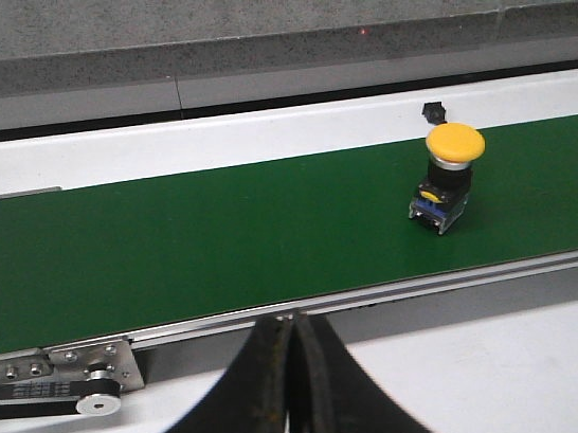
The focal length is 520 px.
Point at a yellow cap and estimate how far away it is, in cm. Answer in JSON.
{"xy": [451, 142], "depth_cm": 34.2}
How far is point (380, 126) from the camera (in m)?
0.60
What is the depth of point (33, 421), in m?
0.37
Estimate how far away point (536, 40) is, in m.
0.63
